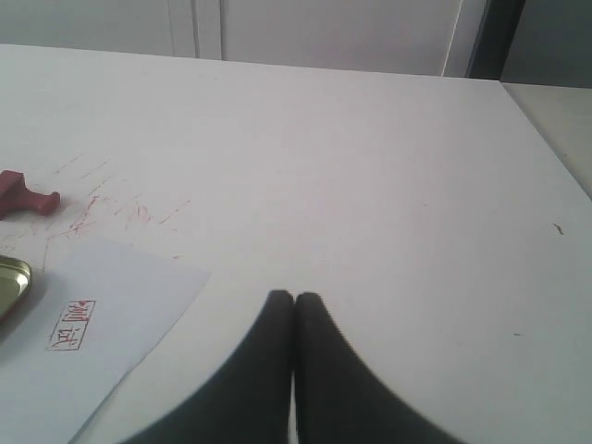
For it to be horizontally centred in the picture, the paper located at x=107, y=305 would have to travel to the right.
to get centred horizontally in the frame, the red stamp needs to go right.
